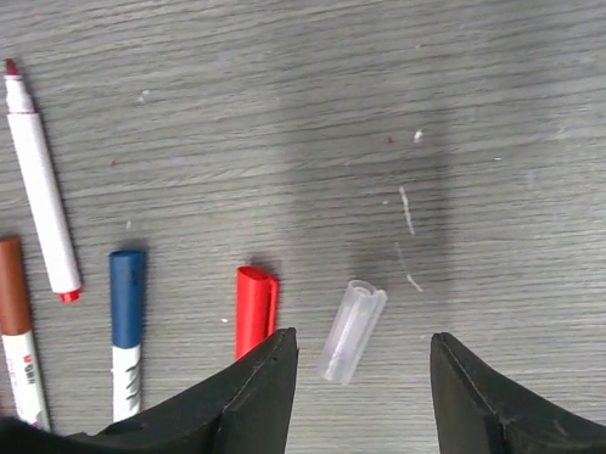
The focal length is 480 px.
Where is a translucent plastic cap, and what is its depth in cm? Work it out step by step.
Position in the image: (364, 302)
Endpoints: (332, 325), (367, 339)
Size in the image = √((367 − 332)² + (339 − 325)²) = 38 px
Physical size ≈ 1.5 cm
Depth = focal length × physical size ÷ size in the image = 480 × 1.5 ÷ 38 = 18.9 cm
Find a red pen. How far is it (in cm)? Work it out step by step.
Position in the image: (256, 284)
Endpoints: (237, 313), (276, 314)
Size in the image = √((276 − 237)² + (314 − 313)²) = 39 px
Physical size ≈ 1.4 cm
Depth = focal length × physical size ÷ size in the image = 480 × 1.4 ÷ 39 = 17.2 cm
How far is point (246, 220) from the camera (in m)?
0.17
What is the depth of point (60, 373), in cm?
21.5
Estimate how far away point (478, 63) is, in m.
0.14
